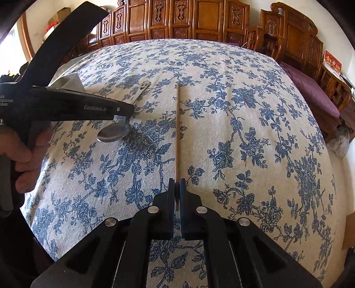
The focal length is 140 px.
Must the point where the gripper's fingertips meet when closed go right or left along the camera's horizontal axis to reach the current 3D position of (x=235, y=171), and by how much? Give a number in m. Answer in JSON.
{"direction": "right", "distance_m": 0.061}

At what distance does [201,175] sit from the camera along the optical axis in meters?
0.134

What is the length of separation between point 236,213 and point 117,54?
0.607 metres

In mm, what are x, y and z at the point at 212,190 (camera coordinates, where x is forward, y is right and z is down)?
(125, 35, 39)

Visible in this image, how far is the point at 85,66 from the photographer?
1.305 ft

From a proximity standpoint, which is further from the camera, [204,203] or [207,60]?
[207,60]

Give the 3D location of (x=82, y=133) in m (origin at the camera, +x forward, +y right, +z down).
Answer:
(0.176, -0.147, -0.025)

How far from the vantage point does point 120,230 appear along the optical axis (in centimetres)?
6.5

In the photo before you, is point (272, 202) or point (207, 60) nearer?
point (272, 202)

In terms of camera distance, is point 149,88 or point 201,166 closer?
point 201,166

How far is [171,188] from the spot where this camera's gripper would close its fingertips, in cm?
2.6

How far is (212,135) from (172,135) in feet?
0.156

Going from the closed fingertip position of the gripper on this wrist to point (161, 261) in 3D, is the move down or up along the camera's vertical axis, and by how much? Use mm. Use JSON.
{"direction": "down", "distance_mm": 61}

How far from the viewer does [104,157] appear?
151mm

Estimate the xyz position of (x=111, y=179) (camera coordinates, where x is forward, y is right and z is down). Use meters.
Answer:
(0.135, -0.072, 0.033)

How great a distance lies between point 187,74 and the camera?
25.1cm

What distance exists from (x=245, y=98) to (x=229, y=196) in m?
0.172

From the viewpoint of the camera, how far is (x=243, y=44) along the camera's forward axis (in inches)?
30.43

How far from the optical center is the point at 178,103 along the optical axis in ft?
0.638

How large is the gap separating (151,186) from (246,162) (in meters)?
0.106

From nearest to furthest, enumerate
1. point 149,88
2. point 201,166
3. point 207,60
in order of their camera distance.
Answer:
point 201,166
point 149,88
point 207,60

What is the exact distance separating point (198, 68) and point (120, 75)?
0.607 ft

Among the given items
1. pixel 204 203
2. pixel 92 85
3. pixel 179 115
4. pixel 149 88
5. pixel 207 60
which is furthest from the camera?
pixel 207 60

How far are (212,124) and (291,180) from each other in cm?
12.8

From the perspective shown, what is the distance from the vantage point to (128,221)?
0.238 ft

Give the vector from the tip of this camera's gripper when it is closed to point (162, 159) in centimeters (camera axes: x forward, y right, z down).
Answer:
(1.7, -1.6, -2.6)

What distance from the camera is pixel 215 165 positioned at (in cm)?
13.9
